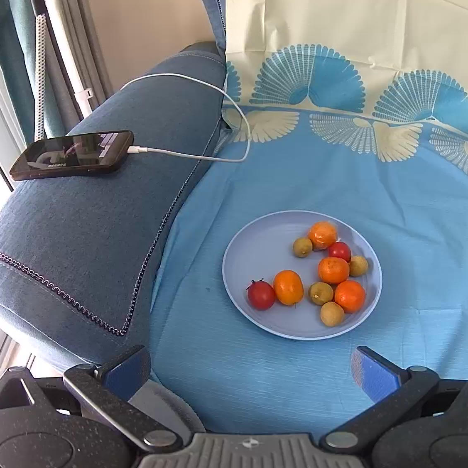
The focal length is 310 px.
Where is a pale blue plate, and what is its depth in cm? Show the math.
Position in the image: (258, 252)
Edge pixels: (222, 275), (381, 275)
Span in the image = 381 - 222 = 159 px
True span: about 19.5 cm
Depth = focal length * true span / span in the image = 310 * 19.5 / 159 = 38.0 cm
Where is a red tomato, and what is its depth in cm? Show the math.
Position in the image: (260, 293)
Edge pixels: (261, 280), (261, 309)
Span in the image = 309 - 280 = 29 px
True span: about 3.4 cm
Depth = focal length * true span / span in the image = 310 * 3.4 / 29 = 36.3 cm
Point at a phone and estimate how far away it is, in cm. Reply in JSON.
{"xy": [89, 154], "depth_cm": 29.9}
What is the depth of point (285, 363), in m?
0.324
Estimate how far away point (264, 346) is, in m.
0.336
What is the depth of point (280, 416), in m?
0.294
